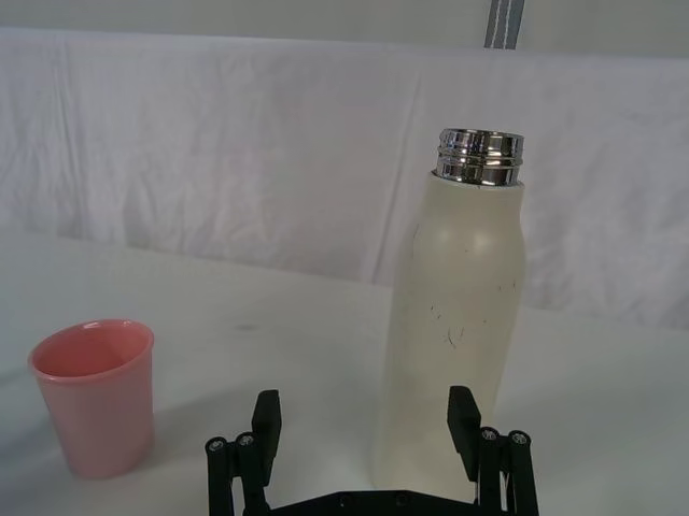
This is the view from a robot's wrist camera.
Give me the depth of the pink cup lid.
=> 23.8 cm
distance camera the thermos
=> 20.5 cm
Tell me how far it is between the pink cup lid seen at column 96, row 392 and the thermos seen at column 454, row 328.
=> 20.2 cm
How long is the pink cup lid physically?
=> 9.9 cm
